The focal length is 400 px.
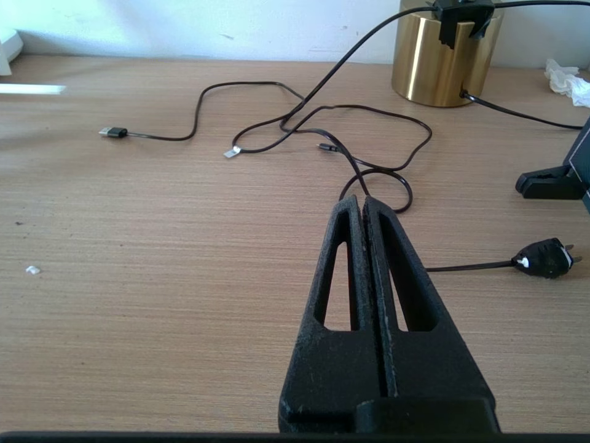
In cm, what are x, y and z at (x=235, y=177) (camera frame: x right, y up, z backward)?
(-6.1, 4.6, -42.6)

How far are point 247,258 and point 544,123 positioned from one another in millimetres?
409

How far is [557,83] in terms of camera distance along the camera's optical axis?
0.512 metres

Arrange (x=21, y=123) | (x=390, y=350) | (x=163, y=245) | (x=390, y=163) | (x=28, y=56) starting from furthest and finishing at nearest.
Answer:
(x=28, y=56) → (x=21, y=123) → (x=390, y=163) → (x=163, y=245) → (x=390, y=350)

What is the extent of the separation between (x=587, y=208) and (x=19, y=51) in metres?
0.779

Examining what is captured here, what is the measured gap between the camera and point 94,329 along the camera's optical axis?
30.9 centimetres

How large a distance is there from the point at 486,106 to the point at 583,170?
140 millimetres

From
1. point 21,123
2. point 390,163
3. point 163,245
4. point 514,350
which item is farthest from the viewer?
point 21,123

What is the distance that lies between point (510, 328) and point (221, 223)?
0.265 metres

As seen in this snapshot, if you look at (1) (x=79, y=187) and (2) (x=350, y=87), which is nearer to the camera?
(1) (x=79, y=187)

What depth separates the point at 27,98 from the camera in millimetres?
544

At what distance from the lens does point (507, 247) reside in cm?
35.2

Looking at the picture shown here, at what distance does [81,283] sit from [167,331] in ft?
0.306

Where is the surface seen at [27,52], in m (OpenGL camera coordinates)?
(-0.399, 0.253, -0.628)

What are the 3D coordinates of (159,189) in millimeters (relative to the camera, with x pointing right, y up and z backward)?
(-137, 33, -418)

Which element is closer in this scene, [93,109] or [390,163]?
[390,163]

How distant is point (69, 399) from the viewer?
0.273 meters

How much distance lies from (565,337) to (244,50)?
0.542 metres

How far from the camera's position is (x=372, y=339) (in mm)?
77

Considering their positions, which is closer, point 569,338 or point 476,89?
point 569,338

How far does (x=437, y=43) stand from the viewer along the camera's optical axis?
447mm

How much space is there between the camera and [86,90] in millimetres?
553

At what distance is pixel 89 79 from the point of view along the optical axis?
57.4 centimetres
